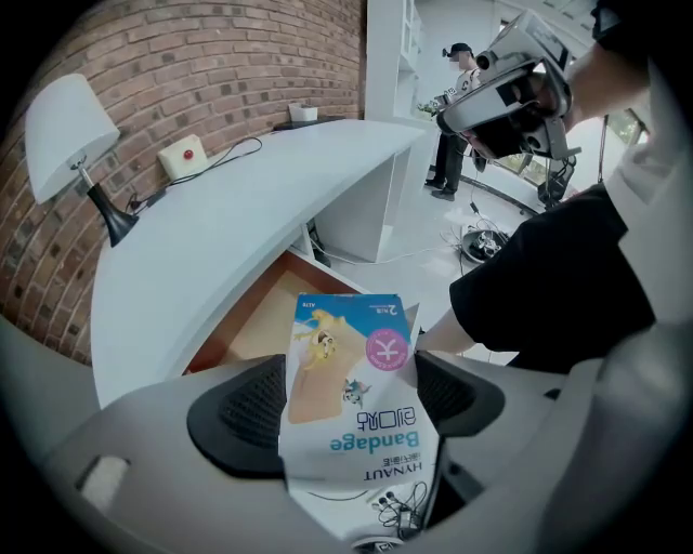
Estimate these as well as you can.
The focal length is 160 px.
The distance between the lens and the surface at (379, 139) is 38.8 centimetres.
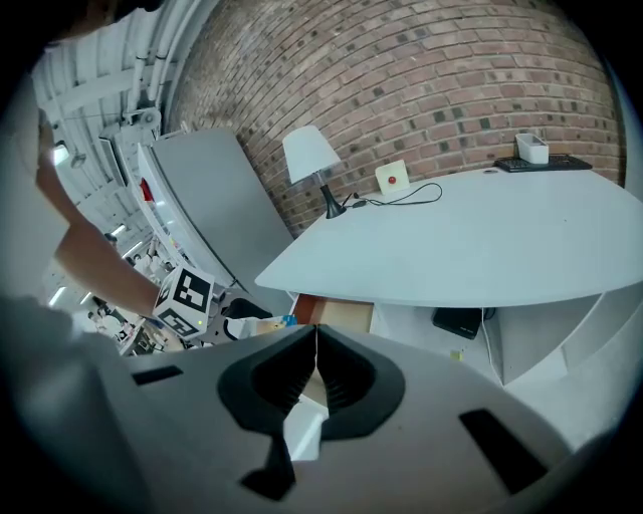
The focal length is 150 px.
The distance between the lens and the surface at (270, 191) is 99.9 centimetres.
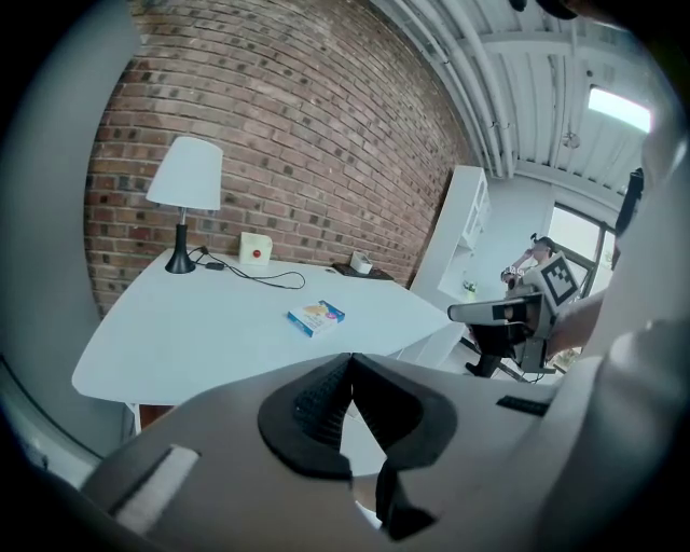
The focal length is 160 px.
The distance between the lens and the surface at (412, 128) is 85.0 centimetres.
